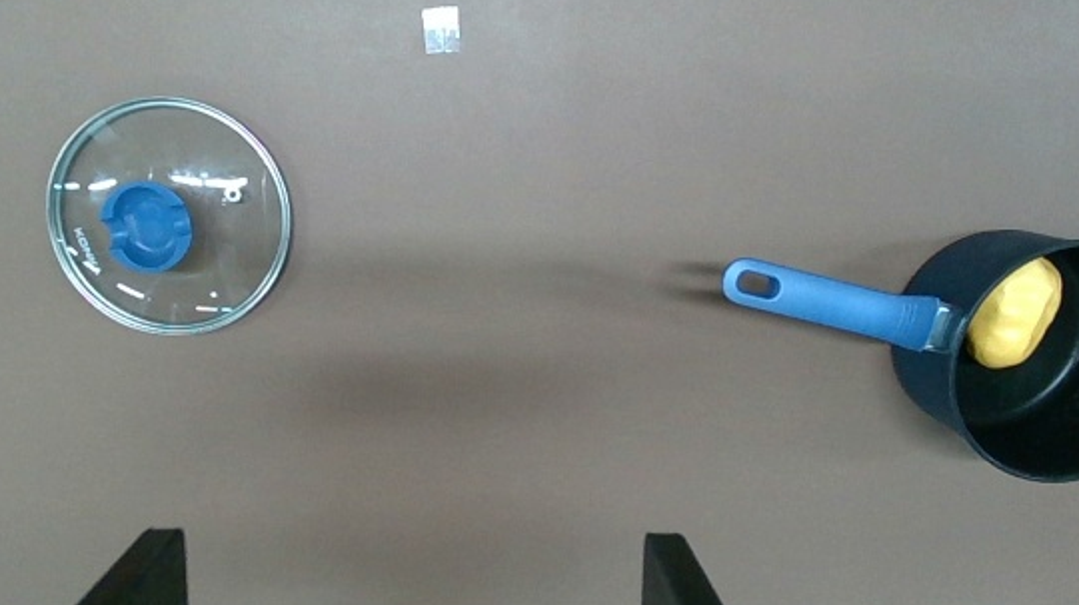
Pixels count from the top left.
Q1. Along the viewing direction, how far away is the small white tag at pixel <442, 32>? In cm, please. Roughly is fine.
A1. About 54 cm

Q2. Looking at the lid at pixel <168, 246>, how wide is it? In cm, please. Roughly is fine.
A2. About 17 cm

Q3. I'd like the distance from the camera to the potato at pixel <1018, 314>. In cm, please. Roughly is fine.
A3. About 53 cm

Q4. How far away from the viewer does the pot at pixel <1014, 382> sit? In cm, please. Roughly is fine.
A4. About 59 cm

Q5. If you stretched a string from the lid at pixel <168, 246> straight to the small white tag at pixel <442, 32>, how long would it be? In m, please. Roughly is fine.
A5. About 0.24 m

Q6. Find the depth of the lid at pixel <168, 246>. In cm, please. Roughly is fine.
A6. About 51 cm

